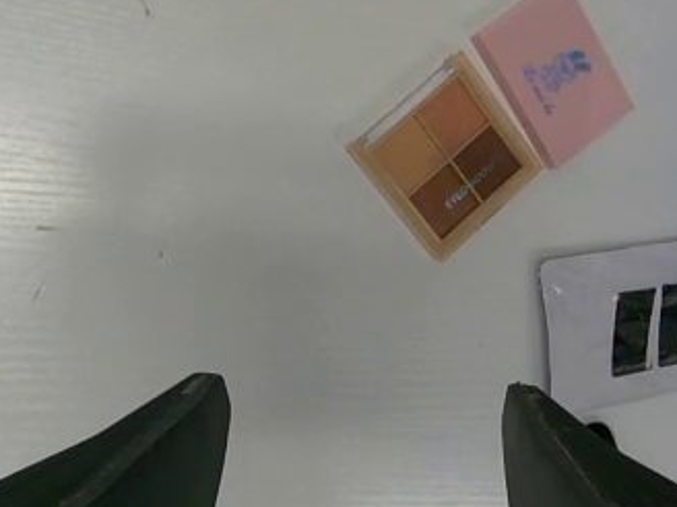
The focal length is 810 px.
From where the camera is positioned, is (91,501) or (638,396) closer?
(91,501)

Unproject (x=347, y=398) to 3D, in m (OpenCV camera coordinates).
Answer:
(0.005, 0.067, 0.370)

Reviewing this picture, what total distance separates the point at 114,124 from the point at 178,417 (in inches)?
9.22

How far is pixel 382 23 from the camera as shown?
0.360m

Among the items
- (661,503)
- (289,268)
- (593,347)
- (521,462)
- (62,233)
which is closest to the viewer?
(661,503)

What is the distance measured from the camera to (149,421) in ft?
0.390

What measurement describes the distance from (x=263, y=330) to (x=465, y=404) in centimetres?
10.6

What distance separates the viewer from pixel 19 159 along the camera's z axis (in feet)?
1.069

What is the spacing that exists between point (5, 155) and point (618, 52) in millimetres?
280

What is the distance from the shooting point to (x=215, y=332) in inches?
13.85

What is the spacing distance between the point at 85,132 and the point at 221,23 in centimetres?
7.1

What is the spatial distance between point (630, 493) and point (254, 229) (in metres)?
0.276

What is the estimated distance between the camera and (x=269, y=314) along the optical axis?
1.171ft

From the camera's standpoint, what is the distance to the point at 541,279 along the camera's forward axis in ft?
1.282

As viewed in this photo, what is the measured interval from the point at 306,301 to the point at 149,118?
10.1 centimetres

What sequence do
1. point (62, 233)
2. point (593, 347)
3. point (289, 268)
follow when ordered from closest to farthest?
point (62, 233)
point (289, 268)
point (593, 347)

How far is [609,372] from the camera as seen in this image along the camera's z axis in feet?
1.336

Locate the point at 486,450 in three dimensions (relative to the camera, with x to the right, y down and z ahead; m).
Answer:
(0.073, 0.097, 0.392)

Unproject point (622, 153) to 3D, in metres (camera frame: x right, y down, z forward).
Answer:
(0.141, -0.050, 0.398)

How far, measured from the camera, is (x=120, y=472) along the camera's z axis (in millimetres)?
98

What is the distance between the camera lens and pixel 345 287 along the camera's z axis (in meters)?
0.365
